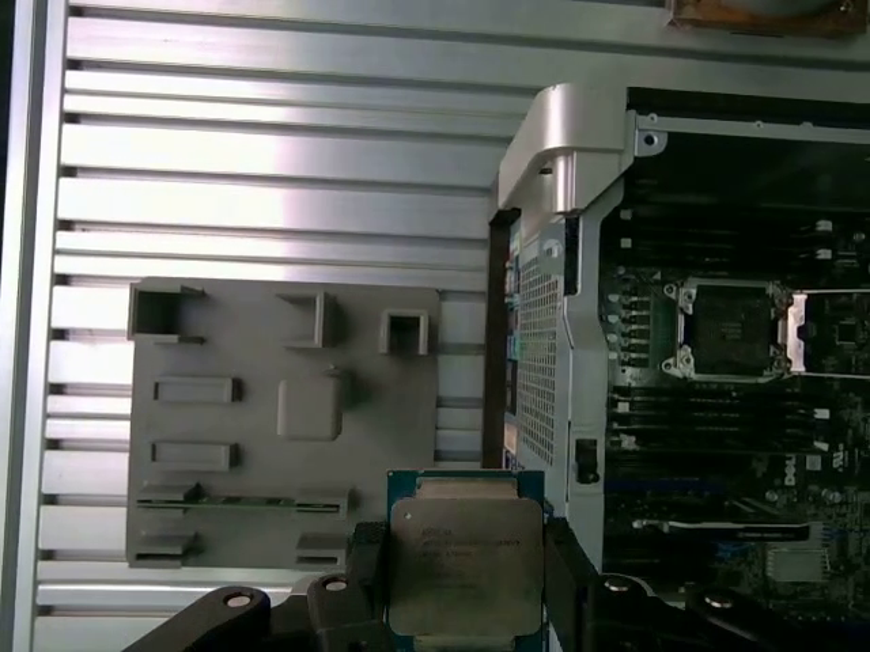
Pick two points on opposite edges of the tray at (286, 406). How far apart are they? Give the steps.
Real size ≈ 21.7 cm
Edge pixels: (132, 421), (434, 429)
Size in pixels = √((434 − 132)² + (429 − 421)²) = 302 px
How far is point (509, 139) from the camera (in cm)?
41.1
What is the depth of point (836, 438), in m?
0.397
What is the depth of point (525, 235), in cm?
34.4
